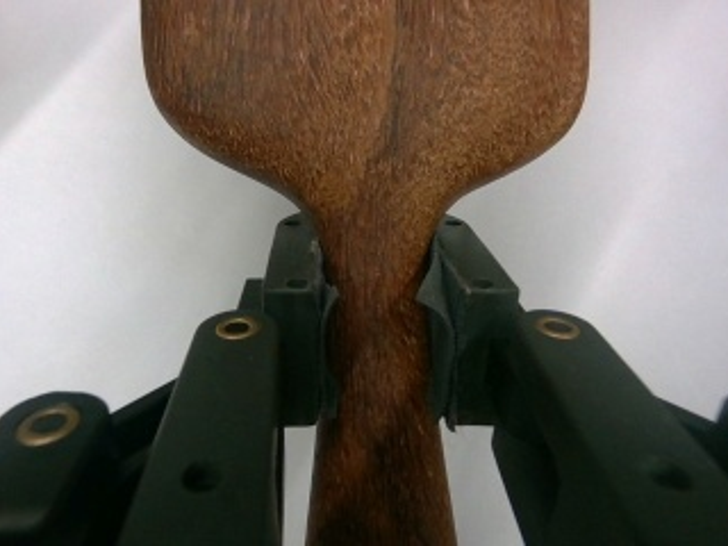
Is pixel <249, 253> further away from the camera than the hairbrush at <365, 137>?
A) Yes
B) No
A)
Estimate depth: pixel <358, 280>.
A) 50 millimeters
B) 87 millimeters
B)
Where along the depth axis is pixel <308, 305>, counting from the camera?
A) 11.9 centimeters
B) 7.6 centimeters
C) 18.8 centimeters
B)
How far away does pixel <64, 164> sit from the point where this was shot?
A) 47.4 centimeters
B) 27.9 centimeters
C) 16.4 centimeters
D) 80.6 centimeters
C)
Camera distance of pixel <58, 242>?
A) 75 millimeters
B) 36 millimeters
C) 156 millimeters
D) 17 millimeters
C)
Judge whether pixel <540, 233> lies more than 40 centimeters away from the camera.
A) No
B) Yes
A)
